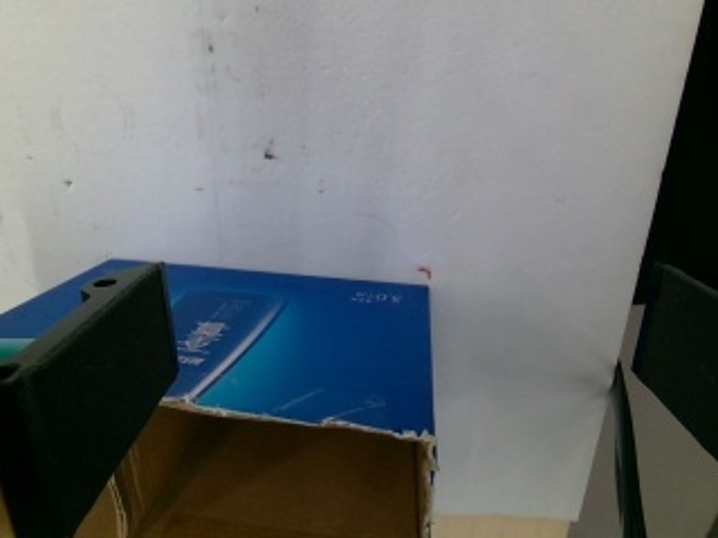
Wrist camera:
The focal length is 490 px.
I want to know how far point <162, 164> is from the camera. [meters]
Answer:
Maybe 0.342 m.
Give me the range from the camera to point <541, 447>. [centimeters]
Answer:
Looks like 39.2 cm.
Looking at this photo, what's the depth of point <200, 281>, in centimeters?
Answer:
Around 33.9 cm.
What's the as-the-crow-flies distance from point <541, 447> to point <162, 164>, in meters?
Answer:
0.363 m or so.
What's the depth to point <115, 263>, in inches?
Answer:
About 14.3 in.
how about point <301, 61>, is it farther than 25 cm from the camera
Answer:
yes
